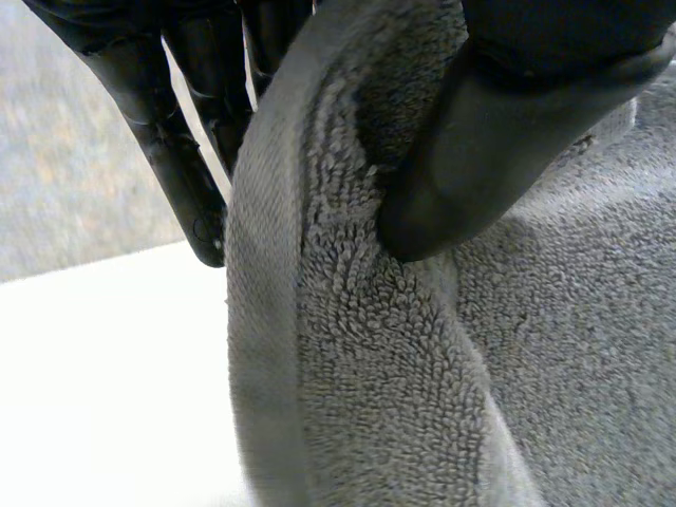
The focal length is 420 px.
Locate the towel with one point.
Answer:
(423, 370)

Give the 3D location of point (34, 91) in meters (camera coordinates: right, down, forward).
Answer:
(-0.412, -0.224, 0.555)

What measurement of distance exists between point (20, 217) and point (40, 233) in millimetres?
33

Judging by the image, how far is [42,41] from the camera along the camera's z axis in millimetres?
545

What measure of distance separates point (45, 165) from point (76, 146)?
0.049 m

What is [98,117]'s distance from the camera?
59.5 cm

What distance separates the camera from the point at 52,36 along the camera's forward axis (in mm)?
549

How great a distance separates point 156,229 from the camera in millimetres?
672

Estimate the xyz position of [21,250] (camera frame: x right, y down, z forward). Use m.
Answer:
(-0.464, -0.009, 0.601)

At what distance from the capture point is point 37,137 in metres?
0.571

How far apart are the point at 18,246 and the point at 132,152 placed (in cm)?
21.2

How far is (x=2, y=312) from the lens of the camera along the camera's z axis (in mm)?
503

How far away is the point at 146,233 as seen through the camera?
0.666 metres

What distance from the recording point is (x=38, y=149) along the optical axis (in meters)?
0.575
